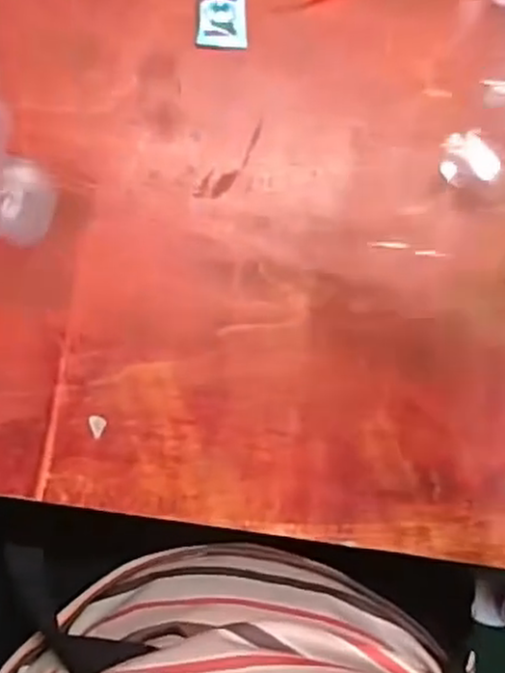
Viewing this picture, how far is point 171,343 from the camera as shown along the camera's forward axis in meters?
0.415

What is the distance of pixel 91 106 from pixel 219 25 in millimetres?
95

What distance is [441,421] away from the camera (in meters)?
0.431

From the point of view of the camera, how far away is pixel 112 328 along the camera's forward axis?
0.411m

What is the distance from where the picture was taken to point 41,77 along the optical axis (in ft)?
1.344

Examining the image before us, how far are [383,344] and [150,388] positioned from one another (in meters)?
0.141

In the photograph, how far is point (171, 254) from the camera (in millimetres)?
418

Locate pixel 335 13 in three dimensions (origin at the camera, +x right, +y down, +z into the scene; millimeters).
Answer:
(52, -206, 450)

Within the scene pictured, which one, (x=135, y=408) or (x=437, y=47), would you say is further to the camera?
(x=437, y=47)

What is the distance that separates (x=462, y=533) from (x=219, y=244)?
225mm

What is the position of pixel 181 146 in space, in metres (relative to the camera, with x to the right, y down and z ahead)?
(-0.043, -0.115, 0.424)

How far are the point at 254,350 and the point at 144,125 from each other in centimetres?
15.1

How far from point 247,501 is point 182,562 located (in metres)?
0.061

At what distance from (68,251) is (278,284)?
4.94 inches

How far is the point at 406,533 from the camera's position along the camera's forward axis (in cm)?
42.3

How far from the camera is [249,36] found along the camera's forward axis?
438 millimetres

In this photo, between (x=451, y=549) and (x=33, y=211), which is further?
(x=451, y=549)

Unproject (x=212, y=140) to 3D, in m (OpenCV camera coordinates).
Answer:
(-0.025, -0.120, 0.429)

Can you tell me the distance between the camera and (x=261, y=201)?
431 mm

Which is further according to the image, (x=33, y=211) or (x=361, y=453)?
(x=361, y=453)

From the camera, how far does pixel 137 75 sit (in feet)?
1.396
